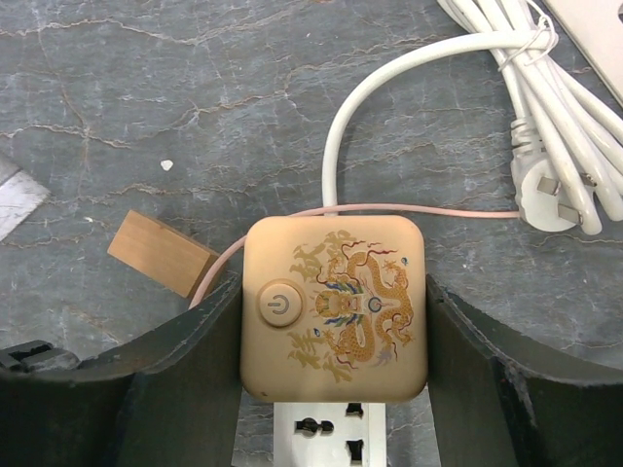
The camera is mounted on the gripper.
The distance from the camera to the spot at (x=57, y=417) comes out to 5.3 cm.
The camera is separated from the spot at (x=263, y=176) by 23.4 cm.
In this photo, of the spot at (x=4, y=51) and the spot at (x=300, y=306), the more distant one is the spot at (x=4, y=51).
